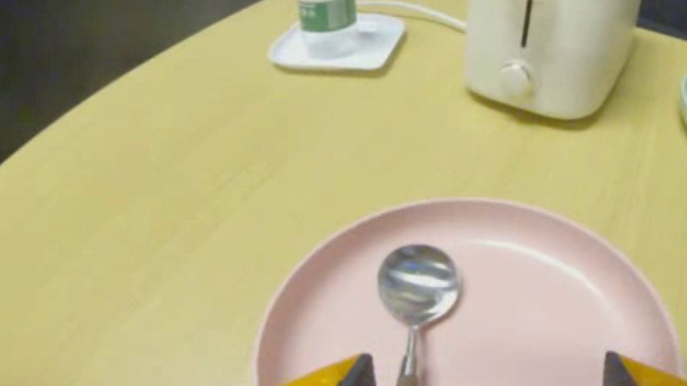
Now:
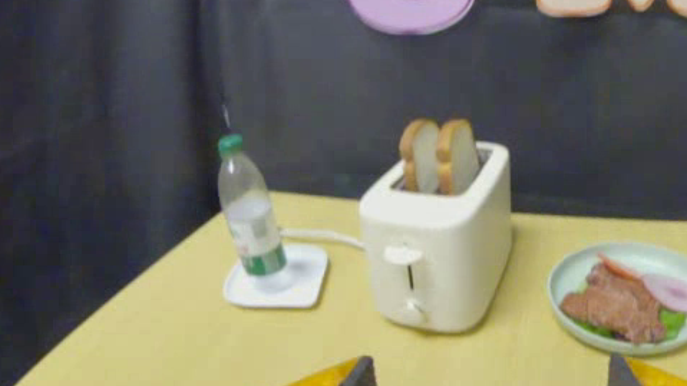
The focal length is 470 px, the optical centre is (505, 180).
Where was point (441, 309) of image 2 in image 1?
[553, 81]
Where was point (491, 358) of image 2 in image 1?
[605, 164]
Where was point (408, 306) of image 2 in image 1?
[512, 67]
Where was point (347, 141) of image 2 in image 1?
out of view
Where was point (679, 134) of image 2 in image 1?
out of view
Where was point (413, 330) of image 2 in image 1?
[507, 111]
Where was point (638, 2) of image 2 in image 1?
out of view
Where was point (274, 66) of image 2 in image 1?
out of view
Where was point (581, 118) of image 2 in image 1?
out of view
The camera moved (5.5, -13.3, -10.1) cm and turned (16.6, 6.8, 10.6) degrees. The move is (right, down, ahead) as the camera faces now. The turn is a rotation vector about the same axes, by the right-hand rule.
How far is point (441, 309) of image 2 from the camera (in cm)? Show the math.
Same point in image 1: (553, 81)
Lens distortion: too large to triangulate
Depth by eye ≈ 47.5 cm
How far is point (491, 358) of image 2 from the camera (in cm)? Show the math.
Same point in image 1: (605, 164)
Lens distortion: too large to triangulate
Depth by eye ≈ 46.0 cm
